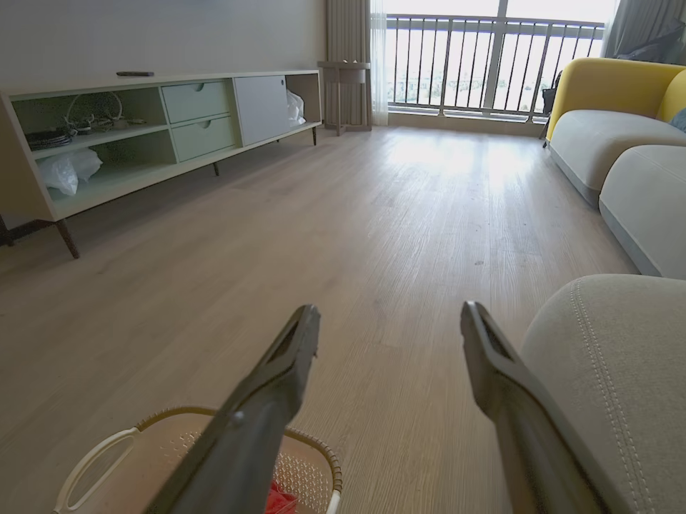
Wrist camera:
> How far is the point at 427,299 from me, looking through this camera, in feet?
3.2
> Distance of the point at 351,61 relative to the point at 470,200, in feet?
7.3
> How much distance lies between the point at 175,148 and the point at 105,280, point to point, in feet?
2.1
> From the camera's point of view, which is nearer: the point at 351,61 or the point at 383,223?
point at 383,223
> Give me the depth of the point at 175,148. Give it in feet.
5.0
> Tell me the distance from the viewpoint to the point at 252,24. Give it in feet.
7.7
> How far off is the point at 105,280 from whoever took this picture, in feet?
3.7
